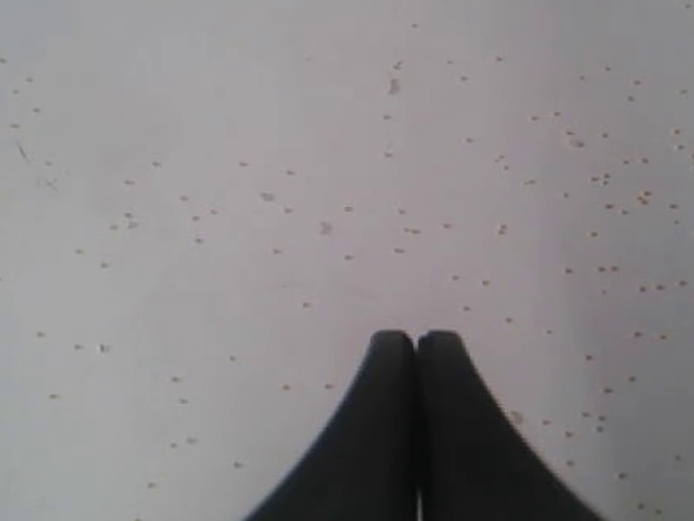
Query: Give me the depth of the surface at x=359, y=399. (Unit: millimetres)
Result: around 96 mm
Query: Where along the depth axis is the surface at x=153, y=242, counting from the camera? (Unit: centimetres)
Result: around 27.9 cm
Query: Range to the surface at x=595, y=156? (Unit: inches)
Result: around 11.2 in
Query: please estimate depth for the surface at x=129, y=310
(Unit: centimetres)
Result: around 27.6 cm
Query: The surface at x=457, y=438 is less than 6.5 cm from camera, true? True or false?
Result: false
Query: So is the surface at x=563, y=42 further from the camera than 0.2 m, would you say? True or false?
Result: true
